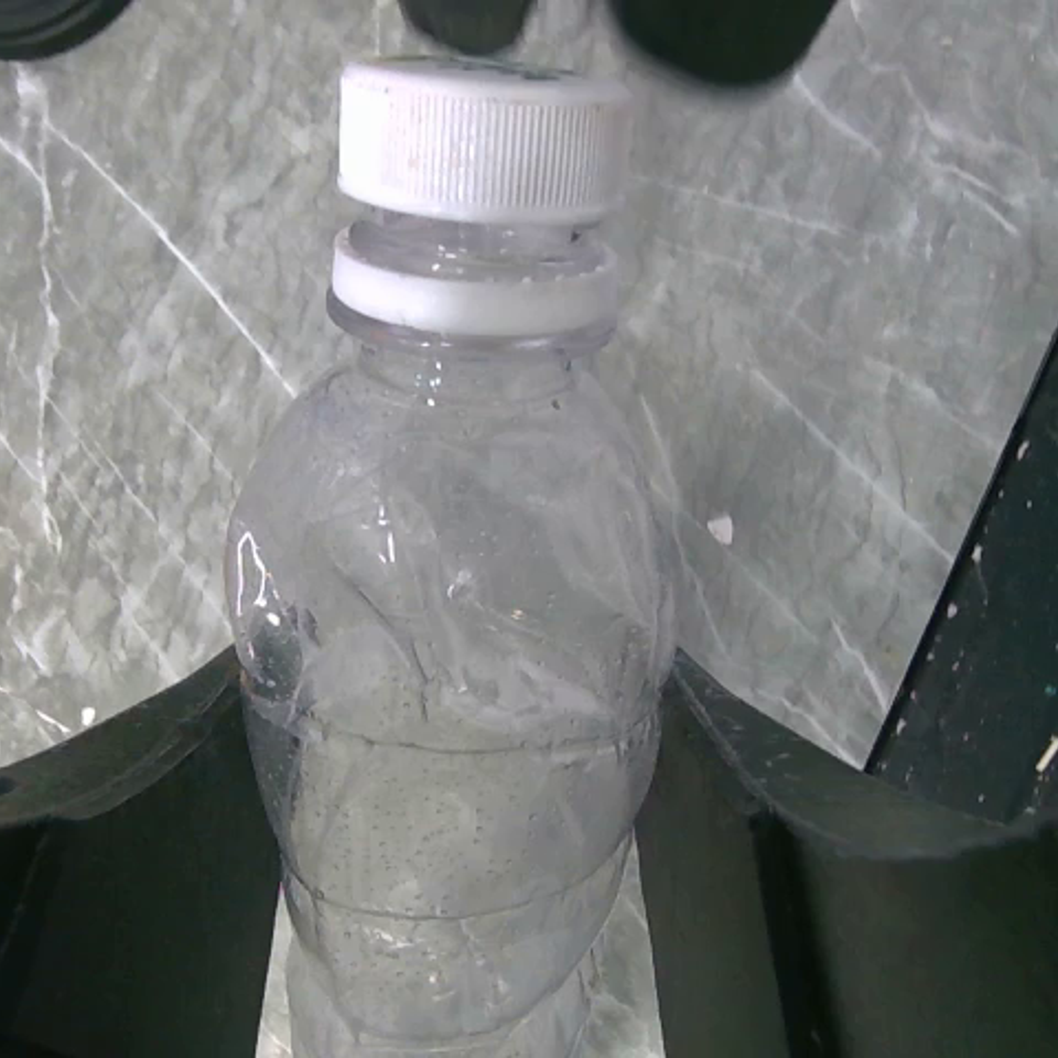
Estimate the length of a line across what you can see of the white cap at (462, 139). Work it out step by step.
Actual size ~ 2.8 cm
Opposite edges: (339, 133), (627, 149)
Apparent size = sqrt((627 - 339)**2 + (149 - 133)**2) = 288 px
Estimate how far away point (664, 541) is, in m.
0.300
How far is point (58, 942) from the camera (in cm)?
6.4
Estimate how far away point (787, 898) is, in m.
0.064
